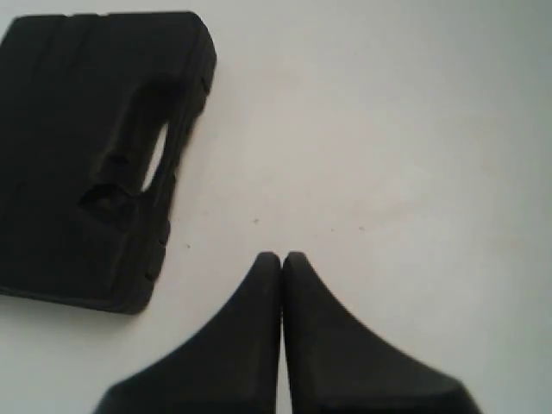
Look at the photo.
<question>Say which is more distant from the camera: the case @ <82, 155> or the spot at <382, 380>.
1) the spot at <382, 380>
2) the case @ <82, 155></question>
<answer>2</answer>
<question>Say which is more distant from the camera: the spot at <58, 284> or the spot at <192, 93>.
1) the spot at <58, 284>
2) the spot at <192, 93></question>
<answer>2</answer>
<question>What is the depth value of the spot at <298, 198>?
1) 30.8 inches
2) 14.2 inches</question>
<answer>2</answer>
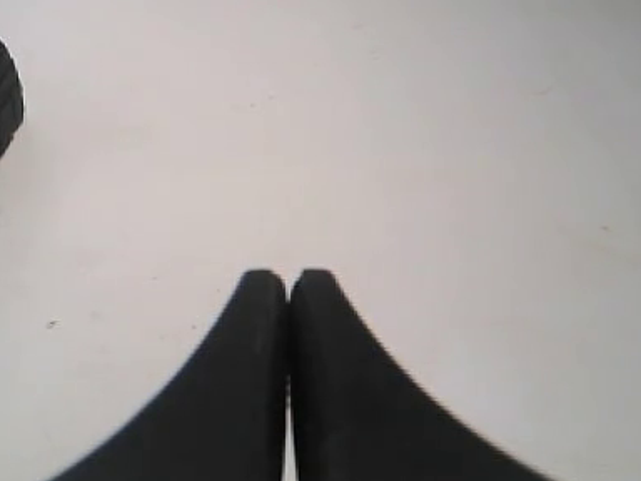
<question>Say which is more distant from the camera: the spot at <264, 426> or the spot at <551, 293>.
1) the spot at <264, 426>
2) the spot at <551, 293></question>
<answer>2</answer>
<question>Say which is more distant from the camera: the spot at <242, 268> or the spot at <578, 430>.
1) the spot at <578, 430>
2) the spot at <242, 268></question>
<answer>2</answer>
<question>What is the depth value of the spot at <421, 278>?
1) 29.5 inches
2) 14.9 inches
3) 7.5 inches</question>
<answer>2</answer>
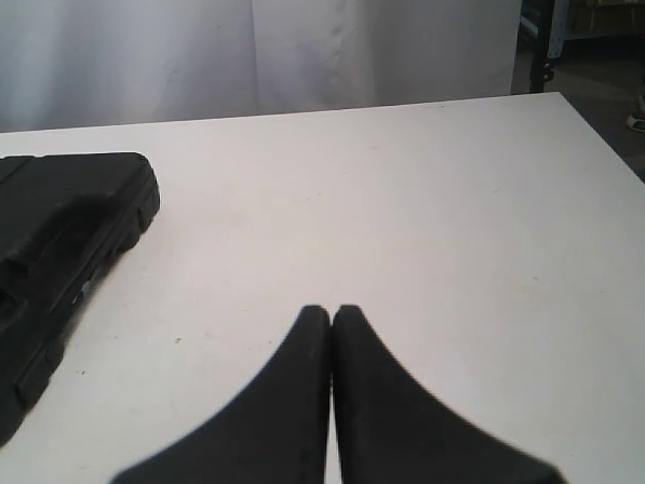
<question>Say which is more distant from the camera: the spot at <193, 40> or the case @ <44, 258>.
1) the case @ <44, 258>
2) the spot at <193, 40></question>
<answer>2</answer>
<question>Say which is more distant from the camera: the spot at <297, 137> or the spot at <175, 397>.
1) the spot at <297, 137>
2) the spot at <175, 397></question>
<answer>1</answer>
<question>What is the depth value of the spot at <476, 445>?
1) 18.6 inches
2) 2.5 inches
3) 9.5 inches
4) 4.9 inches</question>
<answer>2</answer>
